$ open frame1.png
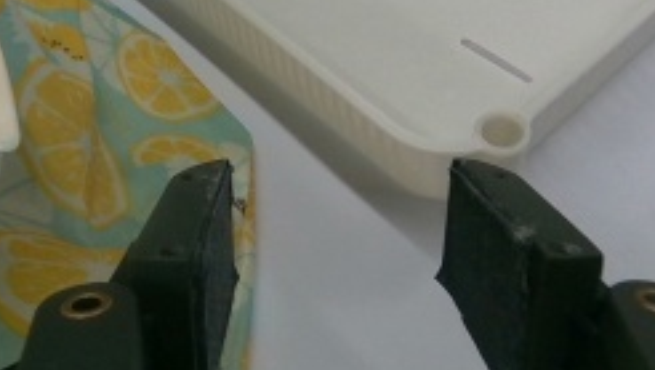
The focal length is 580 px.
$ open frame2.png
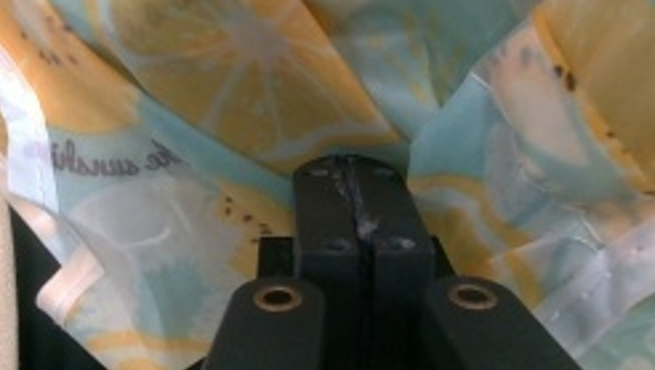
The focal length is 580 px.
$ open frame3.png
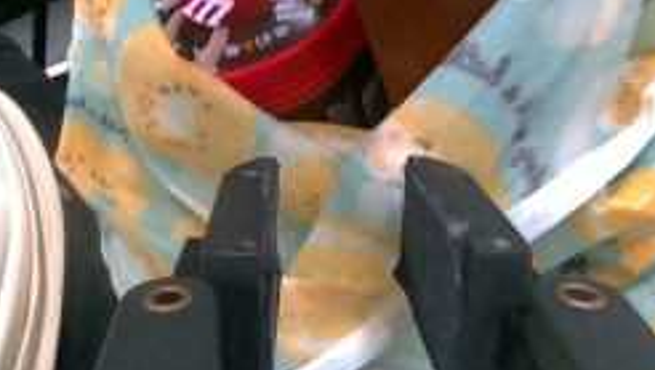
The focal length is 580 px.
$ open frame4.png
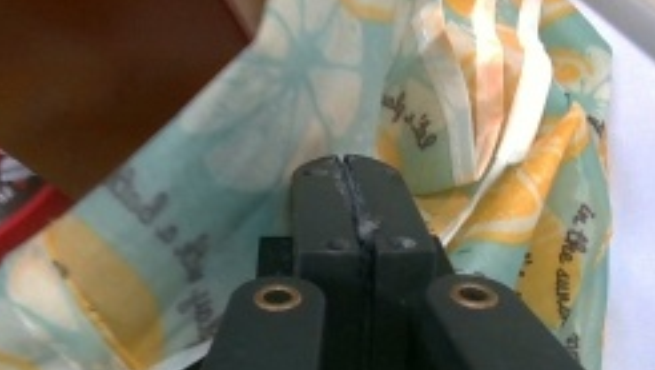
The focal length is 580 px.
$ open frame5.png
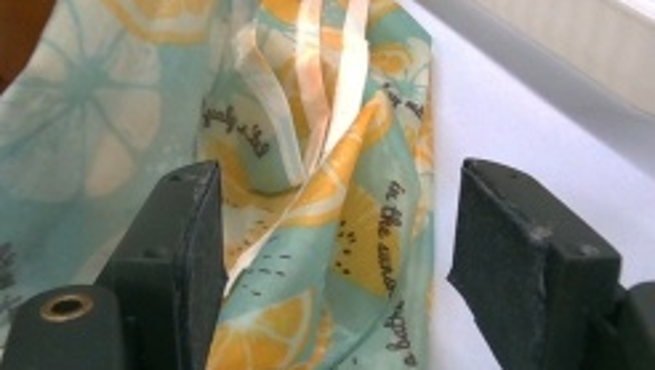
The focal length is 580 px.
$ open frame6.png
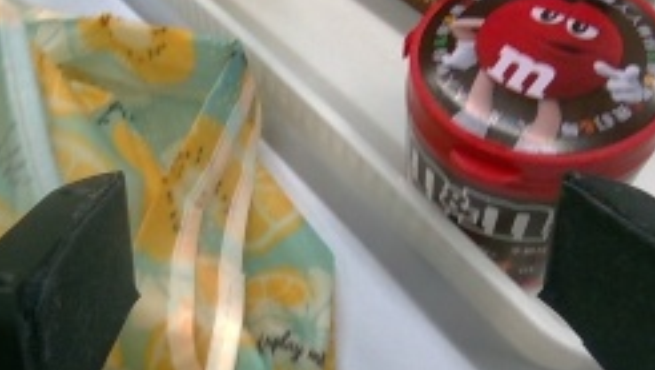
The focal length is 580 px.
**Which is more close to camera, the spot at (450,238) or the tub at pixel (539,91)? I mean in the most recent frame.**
The tub at pixel (539,91).

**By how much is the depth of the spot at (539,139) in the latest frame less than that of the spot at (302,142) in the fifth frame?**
0.03 m.

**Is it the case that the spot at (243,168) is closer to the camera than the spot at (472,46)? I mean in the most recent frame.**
No.

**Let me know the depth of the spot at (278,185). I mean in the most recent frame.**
0.21 m.

